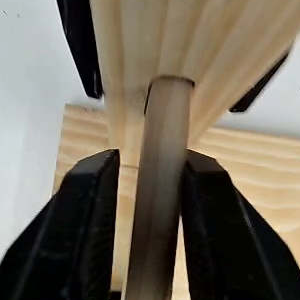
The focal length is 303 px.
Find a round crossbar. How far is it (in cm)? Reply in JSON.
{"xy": [151, 239], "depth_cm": 8.4}
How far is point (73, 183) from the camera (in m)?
0.076
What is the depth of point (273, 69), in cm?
9.7
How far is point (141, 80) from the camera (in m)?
0.096
